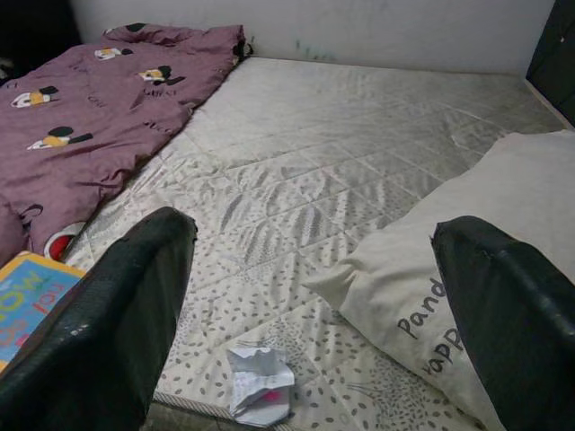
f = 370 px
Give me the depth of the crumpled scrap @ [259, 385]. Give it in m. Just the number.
0.410
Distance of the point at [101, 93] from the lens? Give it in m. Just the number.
1.111
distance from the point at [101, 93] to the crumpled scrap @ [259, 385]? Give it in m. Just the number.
1.049
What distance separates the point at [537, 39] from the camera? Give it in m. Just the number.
1.260
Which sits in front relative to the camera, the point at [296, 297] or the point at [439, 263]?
point at [439, 263]
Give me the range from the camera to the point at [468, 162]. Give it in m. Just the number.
0.862
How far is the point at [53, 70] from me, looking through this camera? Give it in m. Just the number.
1.260
